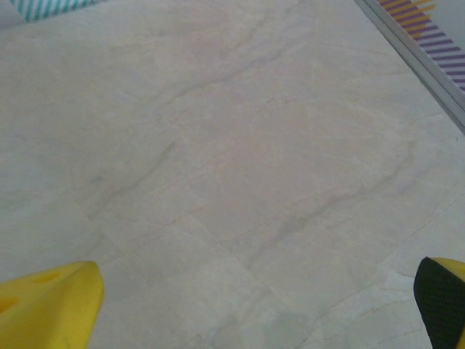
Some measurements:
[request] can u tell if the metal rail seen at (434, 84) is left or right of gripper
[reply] Right
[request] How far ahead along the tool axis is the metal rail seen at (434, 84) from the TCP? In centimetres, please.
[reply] About 28 centimetres
